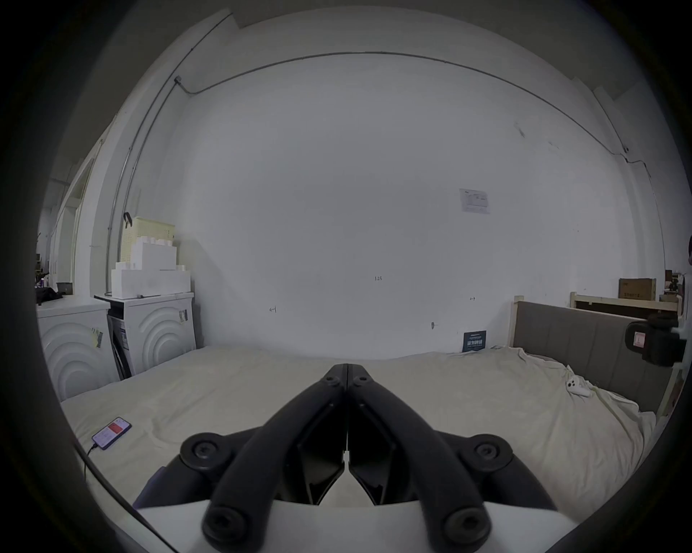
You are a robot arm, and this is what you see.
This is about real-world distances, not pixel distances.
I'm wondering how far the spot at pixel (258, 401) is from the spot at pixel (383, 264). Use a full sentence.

Between the spot at pixel (383, 264) and the spot at pixel (258, 401), the distance is 930 millimeters.

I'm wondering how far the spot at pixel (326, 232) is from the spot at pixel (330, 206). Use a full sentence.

Between the spot at pixel (330, 206) and the spot at pixel (326, 232), the distance is 163 millimeters.

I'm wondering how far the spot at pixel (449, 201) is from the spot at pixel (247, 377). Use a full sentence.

Between the spot at pixel (247, 377) and the spot at pixel (449, 201), the distance is 1485 millimeters.

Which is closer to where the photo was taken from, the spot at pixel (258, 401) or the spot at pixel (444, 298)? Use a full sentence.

Checking the spot at pixel (258, 401) against the spot at pixel (444, 298), the one with less depth is the spot at pixel (258, 401).

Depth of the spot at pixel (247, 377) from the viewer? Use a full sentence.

The image puts the spot at pixel (247, 377) at a depth of 773 millimeters.

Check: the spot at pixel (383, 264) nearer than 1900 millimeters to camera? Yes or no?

Yes

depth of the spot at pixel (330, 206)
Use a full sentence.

The distance between the lens and the spot at pixel (330, 206) is 1180 millimeters.

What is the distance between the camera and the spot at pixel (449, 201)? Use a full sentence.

The spot at pixel (449, 201) appears at a camera distance of 1135 millimeters.

